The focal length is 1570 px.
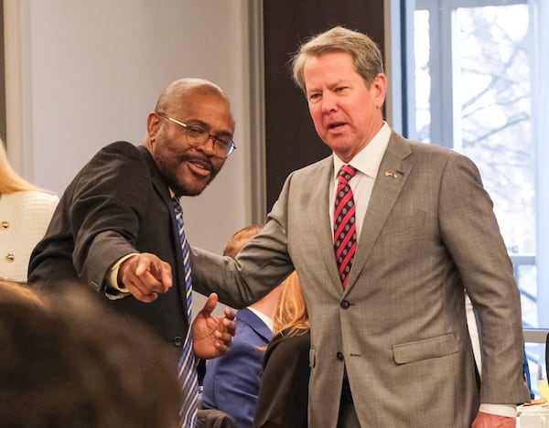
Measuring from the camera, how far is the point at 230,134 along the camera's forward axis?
3.59 meters

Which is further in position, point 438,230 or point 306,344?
point 306,344

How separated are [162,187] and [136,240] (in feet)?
0.67

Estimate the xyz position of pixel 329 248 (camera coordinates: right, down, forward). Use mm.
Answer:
(136, 85, 3860)

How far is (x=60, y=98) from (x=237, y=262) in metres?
3.00

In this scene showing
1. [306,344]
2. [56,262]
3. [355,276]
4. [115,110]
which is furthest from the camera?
[115,110]

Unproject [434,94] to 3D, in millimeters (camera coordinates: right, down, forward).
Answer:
(899, -672, 8823)

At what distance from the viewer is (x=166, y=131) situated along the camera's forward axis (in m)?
3.53

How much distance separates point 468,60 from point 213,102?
5385mm

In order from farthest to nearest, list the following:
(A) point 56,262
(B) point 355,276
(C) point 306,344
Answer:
(C) point 306,344
(B) point 355,276
(A) point 56,262

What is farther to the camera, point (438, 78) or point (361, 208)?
point (438, 78)

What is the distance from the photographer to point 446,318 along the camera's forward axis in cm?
371

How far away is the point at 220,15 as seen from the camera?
357 inches

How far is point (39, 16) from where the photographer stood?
22.3 feet

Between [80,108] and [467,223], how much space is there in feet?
12.6

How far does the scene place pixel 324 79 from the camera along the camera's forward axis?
12.9 ft

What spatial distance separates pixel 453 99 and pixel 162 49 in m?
1.68

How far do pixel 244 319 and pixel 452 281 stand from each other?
1.69 metres

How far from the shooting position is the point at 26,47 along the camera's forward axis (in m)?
6.62

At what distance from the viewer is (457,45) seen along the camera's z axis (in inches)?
346

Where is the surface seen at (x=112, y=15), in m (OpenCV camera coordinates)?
(-0.79, -0.97, 7.65)

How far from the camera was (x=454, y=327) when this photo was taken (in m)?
3.73
